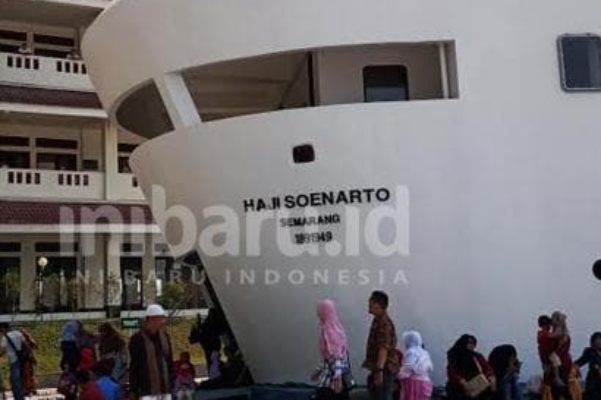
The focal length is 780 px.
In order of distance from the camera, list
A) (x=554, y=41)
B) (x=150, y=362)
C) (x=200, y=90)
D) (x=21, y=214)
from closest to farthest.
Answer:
(x=150, y=362), (x=554, y=41), (x=200, y=90), (x=21, y=214)

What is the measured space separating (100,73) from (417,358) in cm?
699

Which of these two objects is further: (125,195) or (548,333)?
(125,195)

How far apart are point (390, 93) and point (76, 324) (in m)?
6.93

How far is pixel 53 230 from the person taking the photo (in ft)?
82.1

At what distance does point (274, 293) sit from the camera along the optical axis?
11.0 m

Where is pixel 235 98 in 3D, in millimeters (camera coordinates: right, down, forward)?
(-1310, -2007, 15601)

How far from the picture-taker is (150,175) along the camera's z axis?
40.3 ft

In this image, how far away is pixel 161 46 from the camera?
11399mm

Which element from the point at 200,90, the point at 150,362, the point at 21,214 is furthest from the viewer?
the point at 21,214

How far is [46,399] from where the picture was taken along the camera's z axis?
1503cm

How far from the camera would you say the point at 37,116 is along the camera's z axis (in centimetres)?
2635

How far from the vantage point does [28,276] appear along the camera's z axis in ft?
87.0

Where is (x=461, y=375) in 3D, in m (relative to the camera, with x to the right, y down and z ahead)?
(2.02, 2.23, 10.03)

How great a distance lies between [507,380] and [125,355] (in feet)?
20.8

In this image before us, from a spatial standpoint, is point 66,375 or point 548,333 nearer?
point 548,333

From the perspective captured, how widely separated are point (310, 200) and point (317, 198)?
0.11 metres

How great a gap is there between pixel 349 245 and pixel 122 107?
6.02 m

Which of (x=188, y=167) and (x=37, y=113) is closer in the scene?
(x=188, y=167)

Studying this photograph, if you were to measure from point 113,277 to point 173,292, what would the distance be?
263cm

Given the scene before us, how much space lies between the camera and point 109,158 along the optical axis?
27084 millimetres

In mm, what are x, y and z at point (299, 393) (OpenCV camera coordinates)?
(-15, 2693, 10806)

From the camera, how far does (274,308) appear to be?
36.2ft
